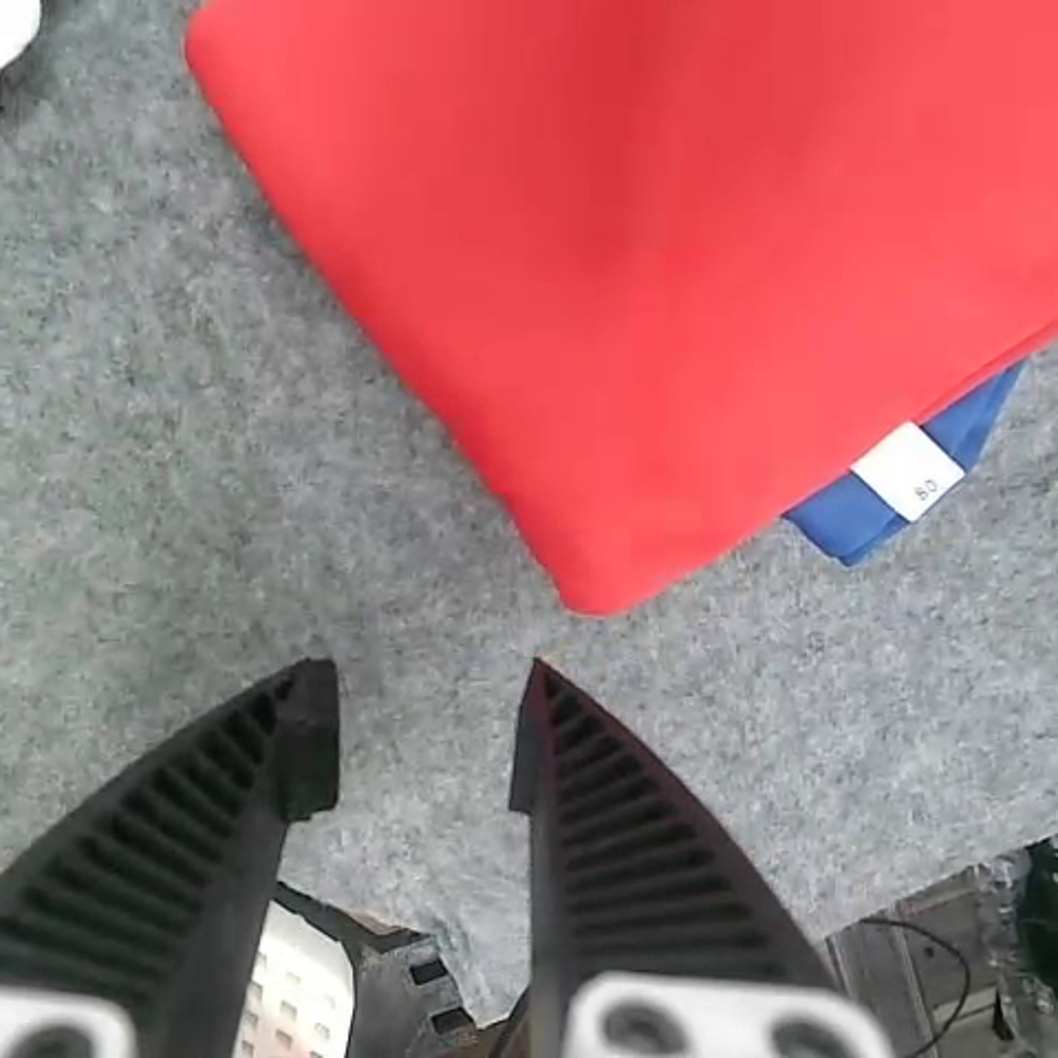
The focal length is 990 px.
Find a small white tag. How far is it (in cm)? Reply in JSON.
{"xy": [904, 468], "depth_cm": 20.0}
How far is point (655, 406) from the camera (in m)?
0.198
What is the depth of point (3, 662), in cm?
24.0
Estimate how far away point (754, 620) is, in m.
0.248
